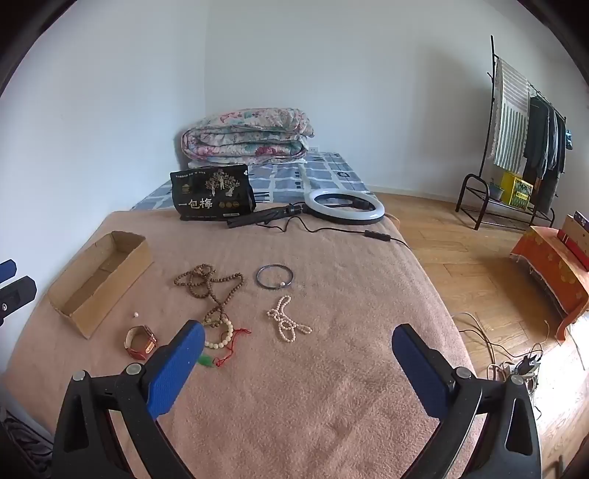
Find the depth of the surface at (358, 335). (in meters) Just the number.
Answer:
0.321
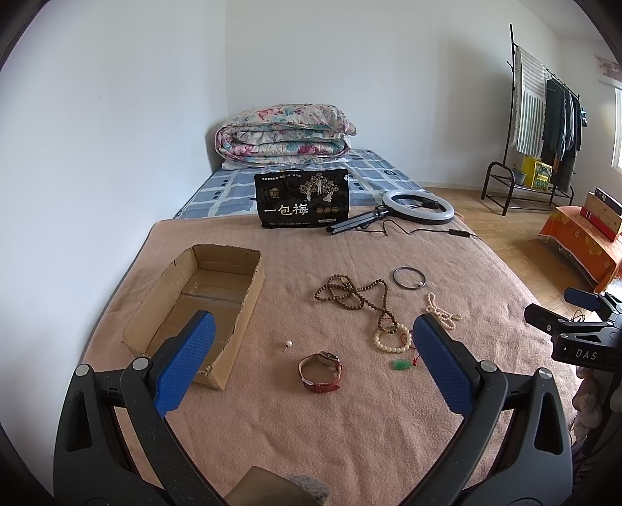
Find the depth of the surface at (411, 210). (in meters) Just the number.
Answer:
0.659
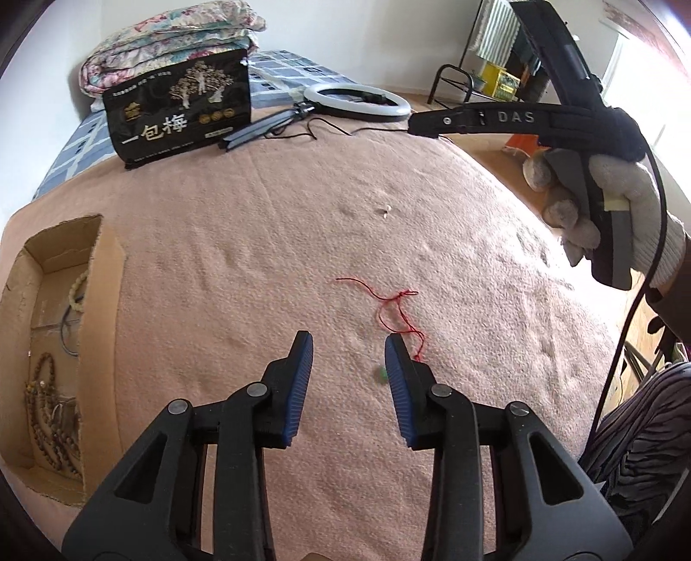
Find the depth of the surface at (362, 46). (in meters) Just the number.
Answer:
1.278
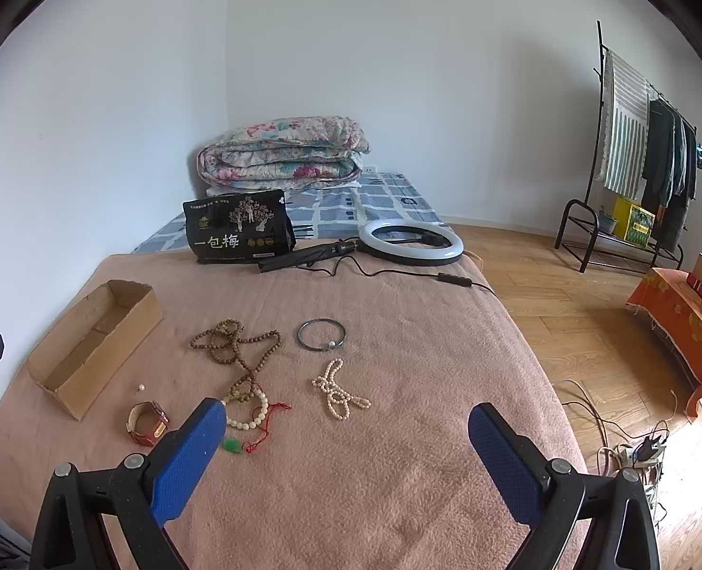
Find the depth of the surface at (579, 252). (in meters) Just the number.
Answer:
1.546
